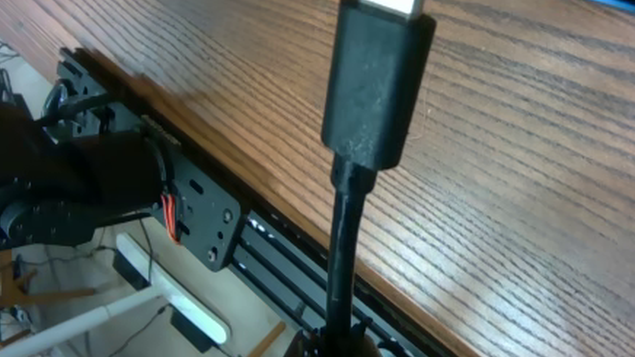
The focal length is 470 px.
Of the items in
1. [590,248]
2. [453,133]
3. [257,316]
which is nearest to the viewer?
[590,248]

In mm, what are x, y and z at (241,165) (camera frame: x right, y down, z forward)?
(-58, -10, 367)

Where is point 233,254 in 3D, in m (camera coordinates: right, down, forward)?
(-0.063, 0.057, 0.362)

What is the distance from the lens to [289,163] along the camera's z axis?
1.111 ft

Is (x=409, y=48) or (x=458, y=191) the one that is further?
(x=458, y=191)

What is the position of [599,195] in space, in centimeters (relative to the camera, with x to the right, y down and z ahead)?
(14.2, 0.9, 22.8)

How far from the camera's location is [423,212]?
286 millimetres

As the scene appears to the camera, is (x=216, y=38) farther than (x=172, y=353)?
No

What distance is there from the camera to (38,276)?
9.006ft

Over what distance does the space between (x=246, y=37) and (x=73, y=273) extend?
2569 millimetres

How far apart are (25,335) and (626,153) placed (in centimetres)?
323.0

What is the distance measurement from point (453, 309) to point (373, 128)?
0.239 meters

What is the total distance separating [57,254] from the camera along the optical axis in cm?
258.2

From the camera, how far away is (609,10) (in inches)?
8.30

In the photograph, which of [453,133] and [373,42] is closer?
[373,42]

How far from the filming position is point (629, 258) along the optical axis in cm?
22.6

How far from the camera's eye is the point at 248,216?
0.347 m

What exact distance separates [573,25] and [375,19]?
19.4cm

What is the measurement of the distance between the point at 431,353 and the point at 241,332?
164.2cm

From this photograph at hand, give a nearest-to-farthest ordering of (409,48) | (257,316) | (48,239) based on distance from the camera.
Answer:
(409,48) < (48,239) < (257,316)

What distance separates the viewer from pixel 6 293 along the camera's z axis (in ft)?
8.096

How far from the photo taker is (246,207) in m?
0.345

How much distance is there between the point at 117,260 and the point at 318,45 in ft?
7.245
